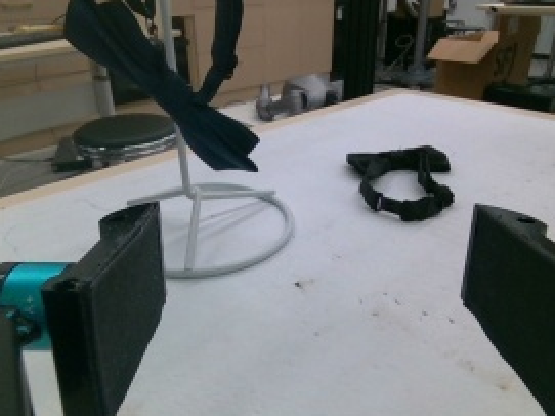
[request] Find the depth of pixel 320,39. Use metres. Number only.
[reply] 3.54
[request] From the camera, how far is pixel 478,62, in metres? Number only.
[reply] 2.14
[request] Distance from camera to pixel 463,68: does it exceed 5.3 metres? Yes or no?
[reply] no
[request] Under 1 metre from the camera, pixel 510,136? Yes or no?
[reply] yes
